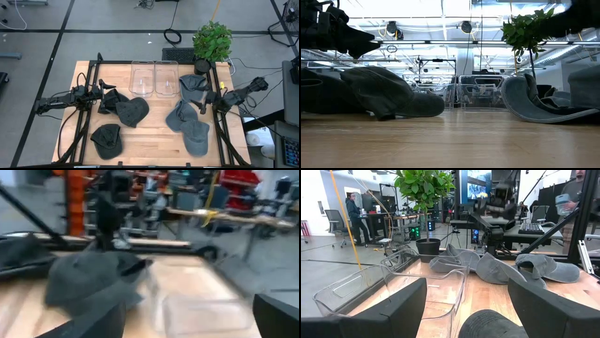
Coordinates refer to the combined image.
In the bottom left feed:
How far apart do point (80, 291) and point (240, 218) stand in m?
2.67

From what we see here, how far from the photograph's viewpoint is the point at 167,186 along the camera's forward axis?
8.177 feet

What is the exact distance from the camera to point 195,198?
2.57 m

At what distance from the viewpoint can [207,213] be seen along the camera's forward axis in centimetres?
253.1

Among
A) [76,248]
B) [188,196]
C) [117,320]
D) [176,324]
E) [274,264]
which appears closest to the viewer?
[117,320]

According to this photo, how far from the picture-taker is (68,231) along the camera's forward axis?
291.7 centimetres

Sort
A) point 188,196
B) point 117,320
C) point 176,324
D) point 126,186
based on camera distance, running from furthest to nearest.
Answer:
point 188,196
point 126,186
point 176,324
point 117,320

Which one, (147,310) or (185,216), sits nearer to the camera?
(147,310)

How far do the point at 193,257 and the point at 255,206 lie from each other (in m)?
3.15

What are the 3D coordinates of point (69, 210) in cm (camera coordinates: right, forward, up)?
(-100.9, 278.1, 55.0)

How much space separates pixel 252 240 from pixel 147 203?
176.8 cm

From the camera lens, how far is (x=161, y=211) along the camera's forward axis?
258.6 cm

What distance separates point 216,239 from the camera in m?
4.21

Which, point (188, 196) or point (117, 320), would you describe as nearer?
point (117, 320)

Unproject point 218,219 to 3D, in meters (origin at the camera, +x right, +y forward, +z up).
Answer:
(0.890, 2.636, 0.443)

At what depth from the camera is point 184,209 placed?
2556mm

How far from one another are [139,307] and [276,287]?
281.5 centimetres

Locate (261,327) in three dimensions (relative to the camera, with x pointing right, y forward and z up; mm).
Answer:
(52, 91, -34)

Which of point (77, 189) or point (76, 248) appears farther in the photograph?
point (77, 189)

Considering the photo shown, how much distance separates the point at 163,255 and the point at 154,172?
181.7 centimetres

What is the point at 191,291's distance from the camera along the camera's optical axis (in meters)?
0.55

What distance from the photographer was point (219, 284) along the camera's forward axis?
0.60 meters

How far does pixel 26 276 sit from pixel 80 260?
0.17 metres
